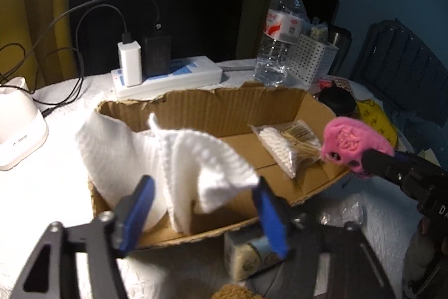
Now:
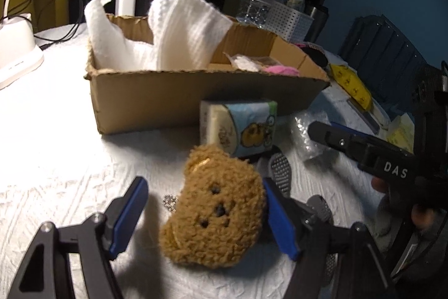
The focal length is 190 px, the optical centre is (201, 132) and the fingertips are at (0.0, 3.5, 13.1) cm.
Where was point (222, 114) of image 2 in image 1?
[247, 252]
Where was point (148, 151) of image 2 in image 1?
[172, 268]
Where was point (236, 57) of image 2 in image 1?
[262, 128]
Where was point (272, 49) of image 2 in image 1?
[300, 108]
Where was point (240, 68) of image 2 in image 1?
[268, 145]
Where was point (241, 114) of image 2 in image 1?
[265, 247]
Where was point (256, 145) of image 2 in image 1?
[279, 258]
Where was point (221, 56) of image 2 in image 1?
[244, 128]
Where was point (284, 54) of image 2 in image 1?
[312, 114]
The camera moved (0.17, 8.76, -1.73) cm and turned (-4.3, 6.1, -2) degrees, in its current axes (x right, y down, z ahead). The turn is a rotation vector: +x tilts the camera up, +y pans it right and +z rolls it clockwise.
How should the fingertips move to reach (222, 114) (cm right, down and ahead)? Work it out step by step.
Same point in image 1: (247, 252)
Lens distortion: too large to triangulate
Depth ≈ 13.4 cm
Right of the camera = (x - centre x) · depth / focal length = (222 - 201) · 13.4 / 190 = 1.5 cm
Down from the camera = (y - centre y) · depth / focal length = (114 - 132) · 13.4 / 190 = -1.3 cm
Offset = (right, down, depth) - fingertips = (1.5, -1.3, 13.4) - (0.0, 3.5, 13.1) = (1.5, -4.8, 0.3) cm
Between the fingers? no
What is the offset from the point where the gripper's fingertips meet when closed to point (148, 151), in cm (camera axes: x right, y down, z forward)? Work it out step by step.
Same point in image 1: (172, 268)
Lens distortion: too large to triangulate
Depth ≈ 15.0 cm
Right of the camera = (x - centre x) · depth / focal length = (148 - 201) · 15.0 / 190 = -4.2 cm
Down from the camera = (y - centre y) · depth / focal length = (151 - 132) · 15.0 / 190 = 1.5 cm
Offset = (right, down, depth) - fingertips = (-4.2, 1.5, 15.0) - (0.0, 3.5, 13.1) = (-4.2, -2.0, 1.9) cm
Between the fingers? no
